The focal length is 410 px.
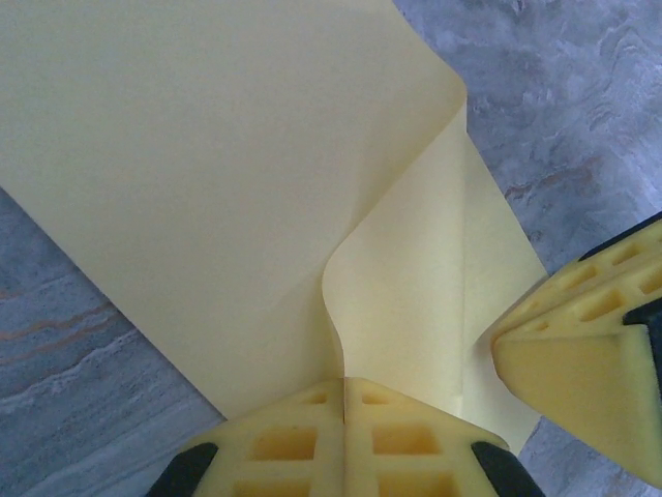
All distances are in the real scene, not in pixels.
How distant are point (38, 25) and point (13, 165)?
0.99 inches

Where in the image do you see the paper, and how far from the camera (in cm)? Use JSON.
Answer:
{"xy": [207, 187], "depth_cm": 8.3}

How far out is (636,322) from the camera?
0.074 meters

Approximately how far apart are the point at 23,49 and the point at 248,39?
1.63 inches

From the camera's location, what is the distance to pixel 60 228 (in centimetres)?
7.1

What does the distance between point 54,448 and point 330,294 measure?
0.195ft

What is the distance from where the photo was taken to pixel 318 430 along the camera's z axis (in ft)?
0.223

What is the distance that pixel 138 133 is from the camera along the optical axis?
0.255 feet

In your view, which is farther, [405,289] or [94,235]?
[405,289]

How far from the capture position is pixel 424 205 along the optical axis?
10.9 cm

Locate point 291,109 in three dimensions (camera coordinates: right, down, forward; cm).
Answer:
(-1.0, -3.2, 9.3)

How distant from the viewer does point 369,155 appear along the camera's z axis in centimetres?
10.3

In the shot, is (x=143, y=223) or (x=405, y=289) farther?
(x=405, y=289)

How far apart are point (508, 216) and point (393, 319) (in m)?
0.053

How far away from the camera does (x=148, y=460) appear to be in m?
0.077

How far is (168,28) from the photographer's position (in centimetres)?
8.1

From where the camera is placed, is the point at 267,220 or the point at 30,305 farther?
the point at 267,220

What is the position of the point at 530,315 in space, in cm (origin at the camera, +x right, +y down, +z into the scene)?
(5.2, 1.8, 10.8)
